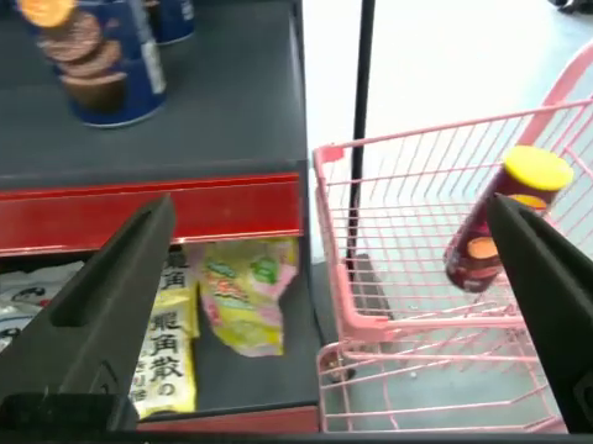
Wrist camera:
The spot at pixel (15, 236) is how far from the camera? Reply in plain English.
Looks like 23.5 cm.
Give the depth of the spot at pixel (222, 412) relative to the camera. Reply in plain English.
51.8 cm from the camera.
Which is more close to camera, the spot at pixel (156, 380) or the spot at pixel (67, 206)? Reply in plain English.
Pretty sure it's the spot at pixel (67, 206).
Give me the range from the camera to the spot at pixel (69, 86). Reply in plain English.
The camera is 24.8 cm from the spot at pixel (69, 86).
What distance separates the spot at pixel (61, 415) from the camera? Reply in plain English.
The spot at pixel (61, 415) sits about 6.3 cm away.
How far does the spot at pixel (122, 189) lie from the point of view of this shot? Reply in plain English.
That's 22.9 cm.
